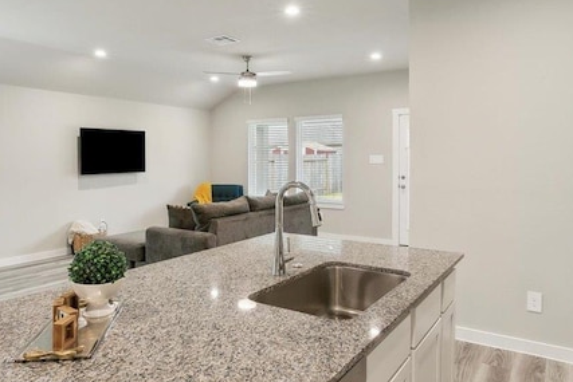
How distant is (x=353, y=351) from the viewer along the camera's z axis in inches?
43.7

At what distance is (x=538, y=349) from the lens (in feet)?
10.1

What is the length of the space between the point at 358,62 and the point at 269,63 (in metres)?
1.25

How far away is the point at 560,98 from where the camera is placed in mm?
2899

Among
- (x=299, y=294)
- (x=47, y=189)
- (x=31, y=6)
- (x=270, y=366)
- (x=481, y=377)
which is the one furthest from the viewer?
(x=47, y=189)

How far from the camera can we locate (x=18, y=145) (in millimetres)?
5491

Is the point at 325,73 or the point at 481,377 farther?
the point at 325,73

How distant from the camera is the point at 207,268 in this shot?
6.24 ft

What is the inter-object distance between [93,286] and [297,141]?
252 inches

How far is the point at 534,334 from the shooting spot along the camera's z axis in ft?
10.2

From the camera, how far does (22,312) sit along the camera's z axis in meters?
1.34

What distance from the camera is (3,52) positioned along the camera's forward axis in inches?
184

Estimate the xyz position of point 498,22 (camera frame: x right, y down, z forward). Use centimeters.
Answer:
(148, -119, 303)

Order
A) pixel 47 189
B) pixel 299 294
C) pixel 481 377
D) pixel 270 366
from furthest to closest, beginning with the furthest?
pixel 47 189 > pixel 481 377 > pixel 299 294 > pixel 270 366

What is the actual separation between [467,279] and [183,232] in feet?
8.66

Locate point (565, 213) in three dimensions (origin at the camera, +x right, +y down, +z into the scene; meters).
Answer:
(1.83, 0.14, 2.95)

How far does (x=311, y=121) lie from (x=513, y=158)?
178 inches

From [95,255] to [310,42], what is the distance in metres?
4.17

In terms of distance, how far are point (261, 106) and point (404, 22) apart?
3.97 metres

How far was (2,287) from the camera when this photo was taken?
4613 mm

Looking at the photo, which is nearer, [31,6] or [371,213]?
[31,6]

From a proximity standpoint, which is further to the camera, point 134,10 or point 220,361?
point 134,10

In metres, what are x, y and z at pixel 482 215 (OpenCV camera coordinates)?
(1.41, 0.17, 3.20)
